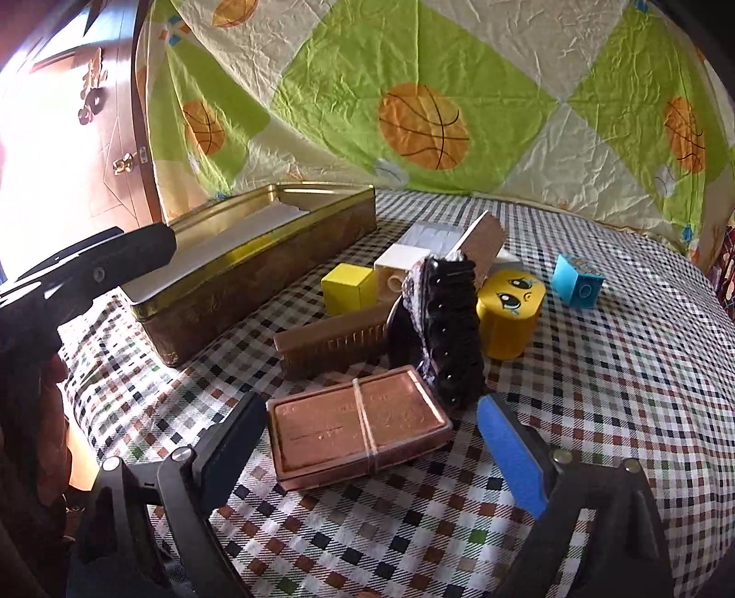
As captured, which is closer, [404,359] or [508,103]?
[404,359]

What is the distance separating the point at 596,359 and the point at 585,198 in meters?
0.390

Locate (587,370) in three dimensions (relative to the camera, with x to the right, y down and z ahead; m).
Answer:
(0.139, 0.034, 0.140)

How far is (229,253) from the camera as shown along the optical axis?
175 mm

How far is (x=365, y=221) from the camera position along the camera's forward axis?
1.016 feet

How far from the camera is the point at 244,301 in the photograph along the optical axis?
0.200 meters

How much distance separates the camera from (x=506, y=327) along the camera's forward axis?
0.143 metres

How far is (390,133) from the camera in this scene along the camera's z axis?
1.361 feet

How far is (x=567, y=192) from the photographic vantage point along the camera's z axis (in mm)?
371

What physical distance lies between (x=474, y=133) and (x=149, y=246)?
475 millimetres

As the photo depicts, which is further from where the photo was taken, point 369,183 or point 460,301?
point 369,183

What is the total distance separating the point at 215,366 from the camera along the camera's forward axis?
0.512ft

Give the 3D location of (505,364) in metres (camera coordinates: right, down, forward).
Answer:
(0.079, 0.028, 0.152)

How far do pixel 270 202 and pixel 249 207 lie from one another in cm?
4.0

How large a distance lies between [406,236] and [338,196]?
0.490 feet

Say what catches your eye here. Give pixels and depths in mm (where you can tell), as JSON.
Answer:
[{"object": "wooden door", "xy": [92, 138]}, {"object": "yellow face cylinder", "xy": [510, 313], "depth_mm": 142}, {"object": "blue block", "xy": [577, 278], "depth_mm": 179}, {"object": "copper-coloured flat case", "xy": [359, 433], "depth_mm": 107}, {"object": "black hair clip", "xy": [448, 322], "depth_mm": 122}, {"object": "brown brush", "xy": [331, 343], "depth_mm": 147}]

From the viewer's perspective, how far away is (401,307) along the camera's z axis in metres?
0.148

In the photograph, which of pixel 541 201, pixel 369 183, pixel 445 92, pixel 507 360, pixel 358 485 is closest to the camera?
pixel 358 485
